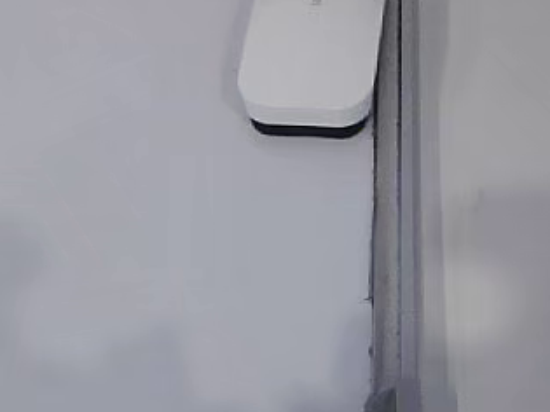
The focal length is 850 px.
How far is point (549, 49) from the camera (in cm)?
40.4
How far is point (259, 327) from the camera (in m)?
0.339
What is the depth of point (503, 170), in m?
0.367
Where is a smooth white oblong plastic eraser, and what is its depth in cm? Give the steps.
Location: (313, 41)
Edges: (251, 20), (379, 38)
Span in the image = √((379 − 251)² + (38 − 20)²) = 129 px
Actual span ≈ 6.1 cm
Distance from the camera = focal length × actual span / span in the image = 850 × 6.1 / 129 = 40.2 cm
